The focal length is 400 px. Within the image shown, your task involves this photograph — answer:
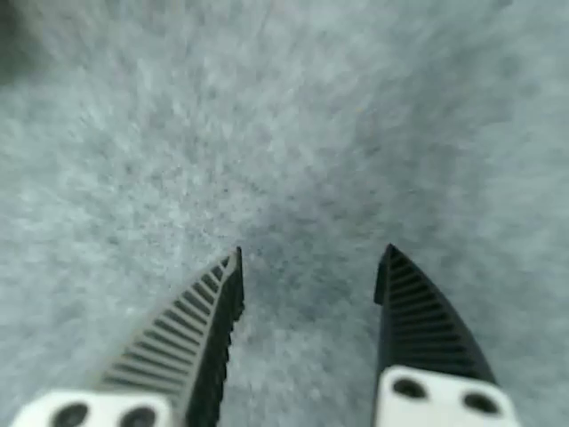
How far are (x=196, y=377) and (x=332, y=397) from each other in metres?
0.07

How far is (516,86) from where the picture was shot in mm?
133

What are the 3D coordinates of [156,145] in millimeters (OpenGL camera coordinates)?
(-40, 25, -129)

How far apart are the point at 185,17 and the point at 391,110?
7.0 cm

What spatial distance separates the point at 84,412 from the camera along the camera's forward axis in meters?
0.07

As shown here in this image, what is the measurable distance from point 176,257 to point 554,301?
13.4 centimetres

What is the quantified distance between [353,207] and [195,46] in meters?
0.07

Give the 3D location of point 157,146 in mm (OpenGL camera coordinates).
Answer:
(-40, 24, -129)

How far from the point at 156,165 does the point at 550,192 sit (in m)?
0.13

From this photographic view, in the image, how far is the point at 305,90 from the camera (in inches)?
5.07

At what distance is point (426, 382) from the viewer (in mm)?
76

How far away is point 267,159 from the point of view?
0.430ft

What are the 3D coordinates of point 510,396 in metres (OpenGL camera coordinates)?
(0.084, -0.064, -0.147)

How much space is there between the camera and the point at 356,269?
5.37 inches

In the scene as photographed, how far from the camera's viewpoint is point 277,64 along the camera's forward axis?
0.13 m

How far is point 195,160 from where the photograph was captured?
130 mm

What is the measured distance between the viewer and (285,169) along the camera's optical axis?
0.13 metres

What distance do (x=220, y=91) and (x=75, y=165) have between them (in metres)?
0.05
